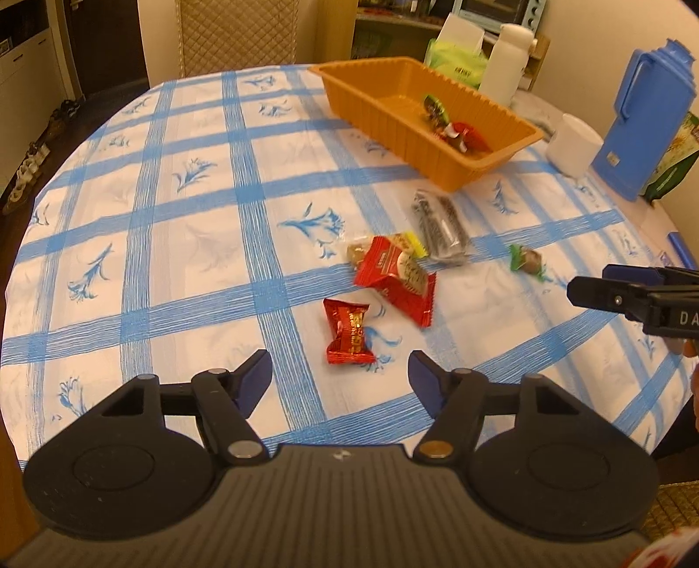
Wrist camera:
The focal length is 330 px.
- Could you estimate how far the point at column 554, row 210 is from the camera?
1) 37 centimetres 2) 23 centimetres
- 1) 37 centimetres
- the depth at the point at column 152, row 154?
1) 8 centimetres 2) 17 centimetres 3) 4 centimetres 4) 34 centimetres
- 4) 34 centimetres
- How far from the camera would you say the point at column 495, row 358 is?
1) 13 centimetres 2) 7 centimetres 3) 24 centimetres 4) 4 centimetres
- 3) 24 centimetres
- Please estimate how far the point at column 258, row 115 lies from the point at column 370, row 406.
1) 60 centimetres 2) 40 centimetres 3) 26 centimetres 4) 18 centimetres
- 2) 40 centimetres
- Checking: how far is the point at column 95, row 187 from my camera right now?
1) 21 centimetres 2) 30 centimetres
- 2) 30 centimetres
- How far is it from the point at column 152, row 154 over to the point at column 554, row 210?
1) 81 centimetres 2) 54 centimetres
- 2) 54 centimetres
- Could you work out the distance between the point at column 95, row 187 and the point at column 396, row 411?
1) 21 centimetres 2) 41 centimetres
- 2) 41 centimetres
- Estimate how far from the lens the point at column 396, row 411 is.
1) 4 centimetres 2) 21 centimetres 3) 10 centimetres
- 2) 21 centimetres
